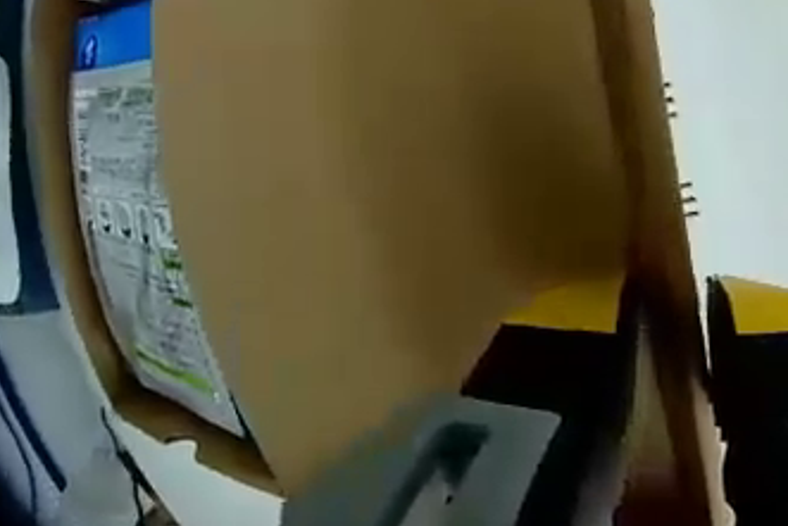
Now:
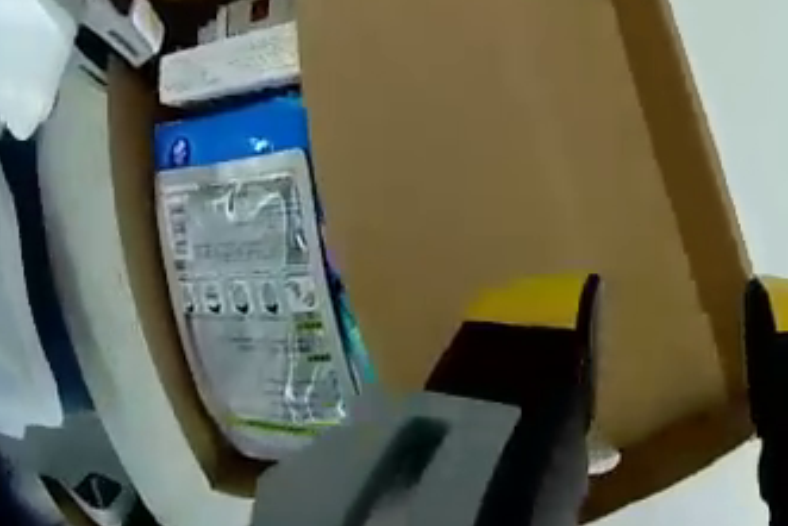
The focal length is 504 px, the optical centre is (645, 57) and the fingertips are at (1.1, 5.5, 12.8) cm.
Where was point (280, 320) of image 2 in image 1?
[151, 253]
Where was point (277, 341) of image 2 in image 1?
[151, 275]
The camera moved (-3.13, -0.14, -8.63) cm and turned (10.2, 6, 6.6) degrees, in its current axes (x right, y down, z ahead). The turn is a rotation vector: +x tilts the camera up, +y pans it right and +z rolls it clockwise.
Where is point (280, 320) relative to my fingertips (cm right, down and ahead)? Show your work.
In image 1: (151, 253)
Lens distortion: too large to triangulate
Depth ≈ 16.4 cm
Right of the camera ≈ -17.0 cm
Down from the camera ≈ 12.3 cm
From the fingertips = (right, down, depth) − fingertips = (-17.0, 12.3, 16.4) − (1.1, 5.5, 12.8) = (-18.1, 6.8, 3.6) cm
Between the fingers? no
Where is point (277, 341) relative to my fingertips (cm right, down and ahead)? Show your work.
In image 1: (151, 275)
Lens distortion: too large to triangulate
Depth ≈ 16.1 cm
Right of the camera ≈ -17.4 cm
Down from the camera ≈ 13.5 cm
From the fingertips = (right, down, depth) − fingertips = (-17.4, 13.5, 16.1) − (1.1, 5.5, 12.8) = (-18.5, 8.0, 3.3) cm
Between the fingers? no
